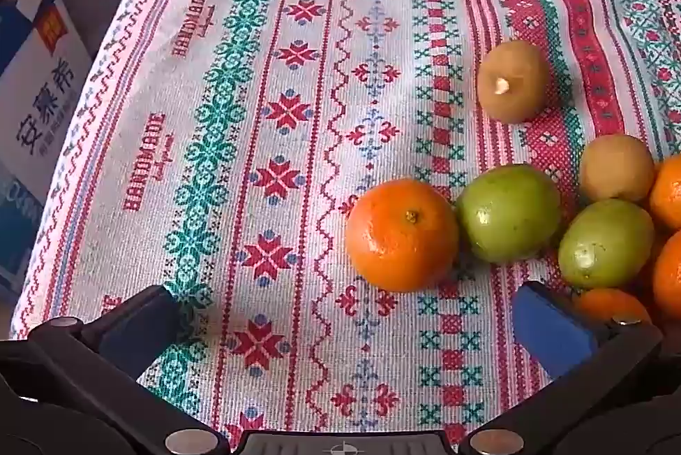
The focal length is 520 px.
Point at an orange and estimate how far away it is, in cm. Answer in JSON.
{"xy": [400, 229], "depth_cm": 14.2}
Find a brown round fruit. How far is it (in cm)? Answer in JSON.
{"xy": [513, 74], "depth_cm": 18.0}
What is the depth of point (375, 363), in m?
0.144
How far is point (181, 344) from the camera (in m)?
0.148
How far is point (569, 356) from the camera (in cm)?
10.6
